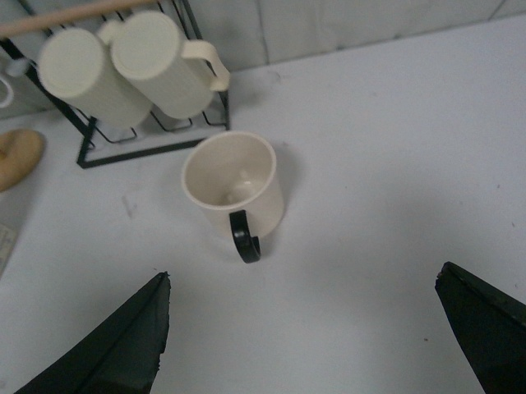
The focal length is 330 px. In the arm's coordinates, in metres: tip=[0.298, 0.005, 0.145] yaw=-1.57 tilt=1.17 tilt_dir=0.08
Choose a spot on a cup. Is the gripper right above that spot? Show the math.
Cup: pixel (233, 180)
Where the gripper would land: (321, 381)
Error right in the image ~ -0.086 m
Error up in the image ~ 0.219 m
Image right, in the arm's axes = (cos(yaw), sin(yaw)) = (cos(-1.57), sin(-1.57)) = (0.001, -1.000)
Image up, in the arm's axes = (-sin(yaw), cos(yaw)) = (1.000, 0.001)
Move = error right * image right + error up * image up = -0.086 * (0.001, -1.000) + 0.219 * (1.000, 0.001) = (0.219, 0.086) m
New position = tip + move = (0.298, 0.005) + (0.219, 0.086) = (0.517, 0.091) m
Length of the move = sqrt(0.219**2 + 0.086**2) = 0.235 m
Lined up (within 0.02 m)? 0.235 >= 0.02, so no
